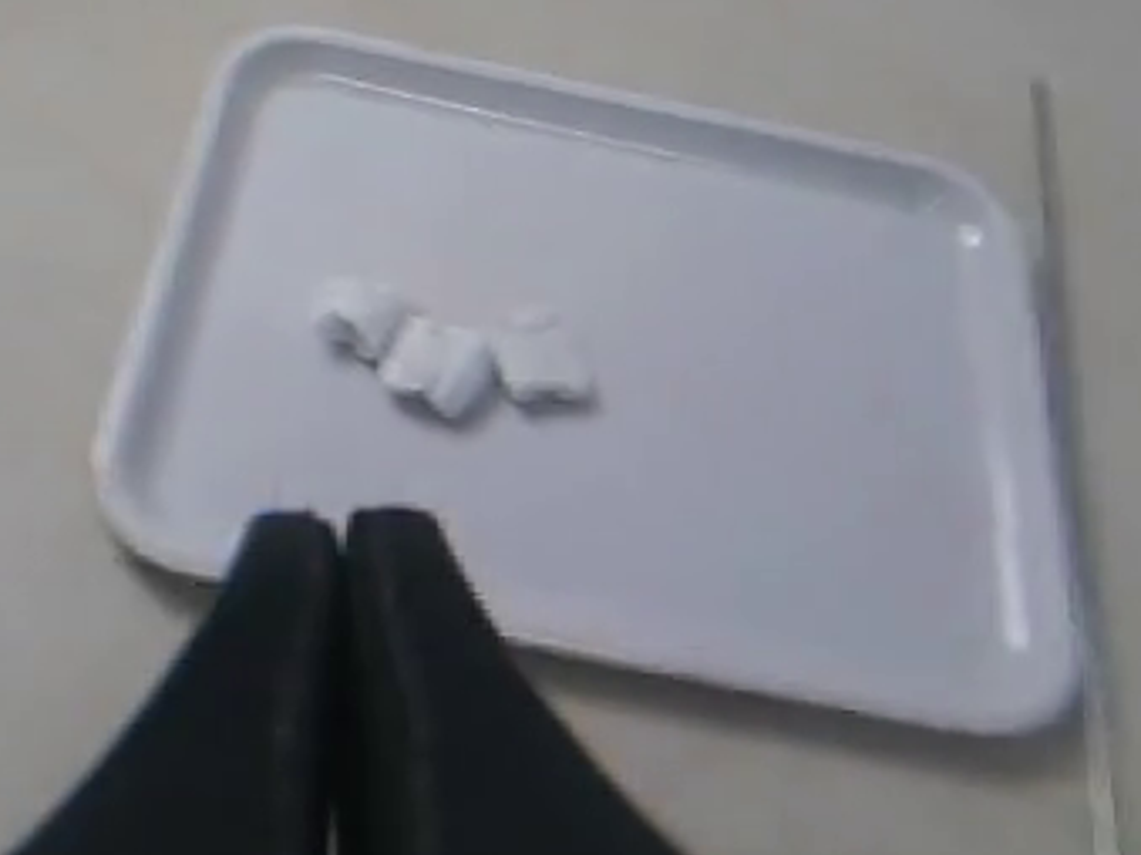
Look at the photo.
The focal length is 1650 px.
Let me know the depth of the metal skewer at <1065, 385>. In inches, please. Roughly 19.5 in from the viewpoint.
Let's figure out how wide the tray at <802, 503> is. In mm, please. Around 258 mm across.
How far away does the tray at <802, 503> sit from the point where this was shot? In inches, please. 17.9 in, roughly.
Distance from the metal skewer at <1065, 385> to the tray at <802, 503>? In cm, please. Approximately 10.2 cm.
